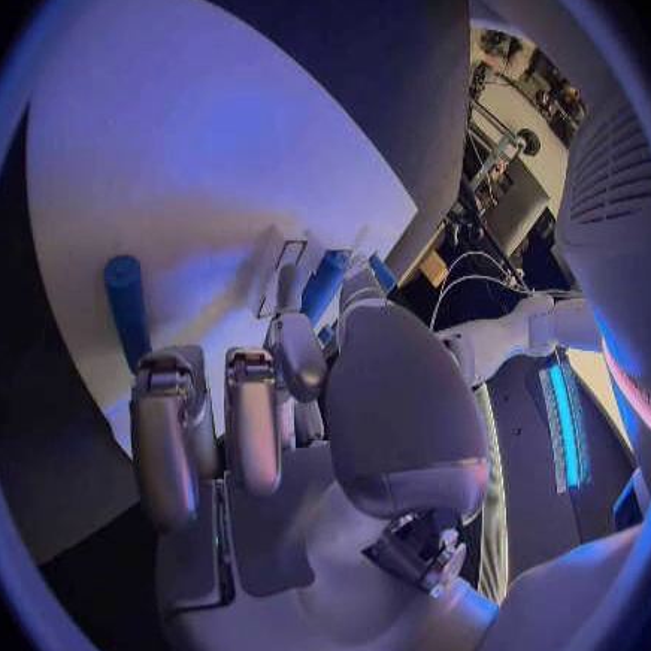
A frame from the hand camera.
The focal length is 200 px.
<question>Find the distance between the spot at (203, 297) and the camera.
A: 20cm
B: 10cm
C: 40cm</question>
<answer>B</answer>
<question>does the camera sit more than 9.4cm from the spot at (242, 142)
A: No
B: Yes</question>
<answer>A</answer>
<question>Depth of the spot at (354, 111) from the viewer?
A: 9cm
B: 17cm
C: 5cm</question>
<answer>A</answer>
